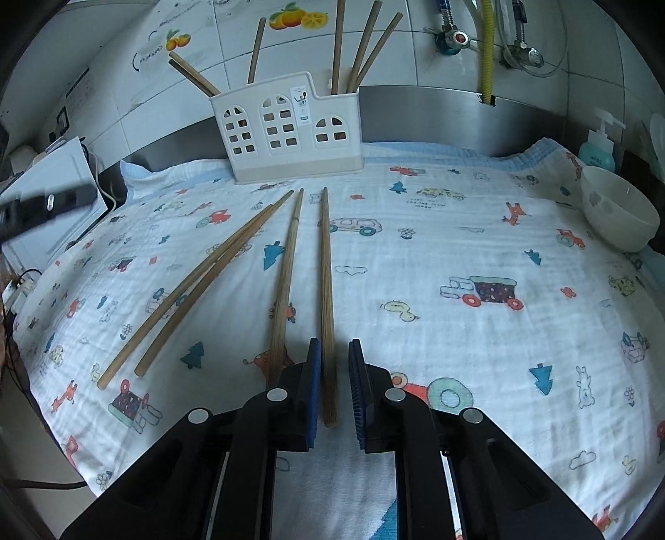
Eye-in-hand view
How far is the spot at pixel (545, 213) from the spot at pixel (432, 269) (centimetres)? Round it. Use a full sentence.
The real-world distance between the spot at pixel (545, 213) and the spot at pixel (432, 269) is approximately 18 centimetres.
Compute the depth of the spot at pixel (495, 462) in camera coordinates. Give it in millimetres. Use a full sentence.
The spot at pixel (495, 462) is at a depth of 47 millimetres.
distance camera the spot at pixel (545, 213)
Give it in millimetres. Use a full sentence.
The camera is separated from the spot at pixel (545, 213) by 198 millimetres.
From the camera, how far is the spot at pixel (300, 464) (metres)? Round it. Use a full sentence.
From where the picture was taken, the spot at pixel (300, 464) is about 0.09 metres away.
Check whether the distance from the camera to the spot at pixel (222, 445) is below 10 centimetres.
Yes
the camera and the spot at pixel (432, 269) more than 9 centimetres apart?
Yes
